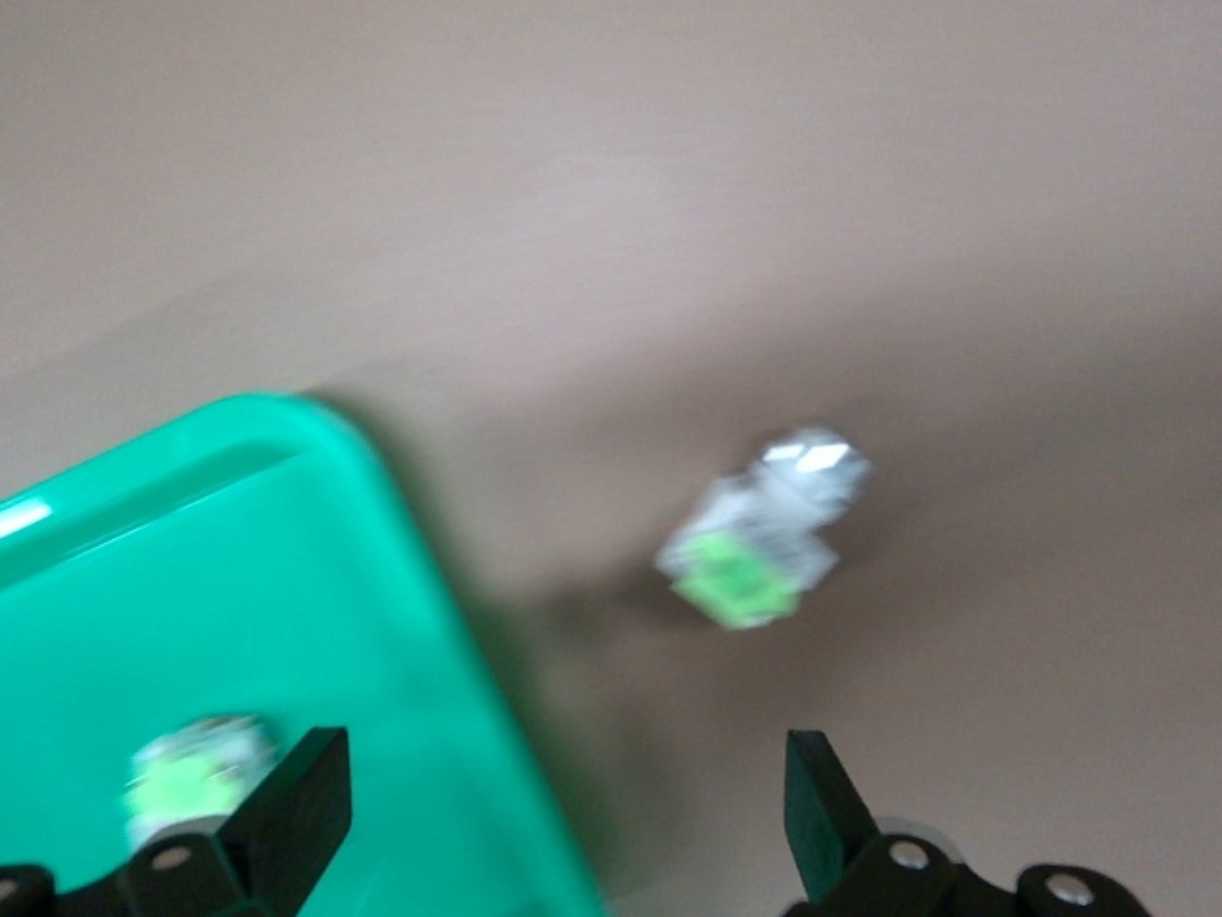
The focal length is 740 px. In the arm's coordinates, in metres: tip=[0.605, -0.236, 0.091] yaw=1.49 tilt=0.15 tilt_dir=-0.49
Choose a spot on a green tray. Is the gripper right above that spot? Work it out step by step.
Green tray: pixel (226, 564)
Going straight down, the gripper lands at: (604, 581)
Offset right in the picture ≈ -0.135 m
Offset up in the picture ≈ 0.008 m
Picture right, in the arm's axes = (cos(yaw), sin(yaw)) = (cos(1.49), sin(1.49)) = (0.081, 0.997)
Picture up, in the arm's axes = (-sin(yaw), cos(yaw)) = (-0.997, 0.081)
Move = offset right × picture right + offset up × picture up = -0.135 × (0.081, 0.997) + 0.008 × (-0.997, 0.081) = (-0.019, -0.134) m
New position = tip + move = (0.605, -0.236) + (-0.019, -0.134) = (0.586, -0.370) m
Length of the move = √((-0.019)² + (-0.134)²) = 0.135 m
Lined up (within 0.02 m)? 0.135 ≥ 0.02, so no
